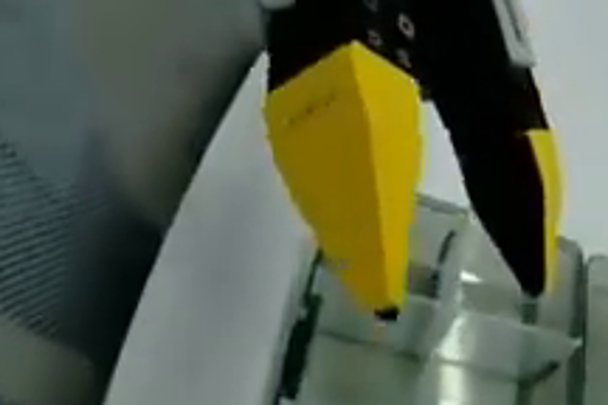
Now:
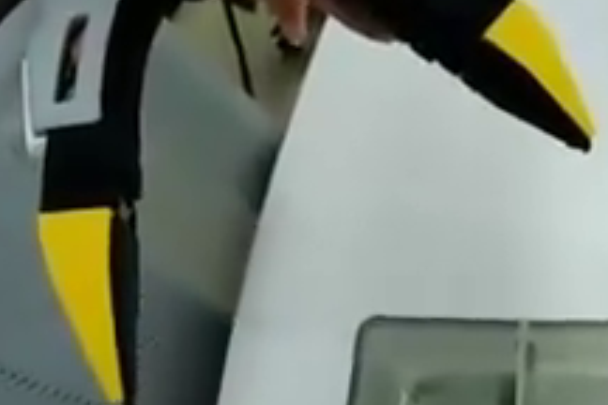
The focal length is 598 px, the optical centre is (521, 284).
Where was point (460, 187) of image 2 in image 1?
hidden
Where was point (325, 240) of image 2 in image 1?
hidden
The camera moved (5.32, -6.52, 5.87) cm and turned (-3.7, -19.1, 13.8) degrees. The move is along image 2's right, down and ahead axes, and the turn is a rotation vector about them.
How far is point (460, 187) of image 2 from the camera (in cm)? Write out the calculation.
In image 1: hidden, so can't triangulate
Estimated depth ≈ 28.3 cm
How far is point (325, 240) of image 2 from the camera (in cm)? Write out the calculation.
In image 1: hidden, so can't triangulate
Estimated depth ≈ 27.3 cm
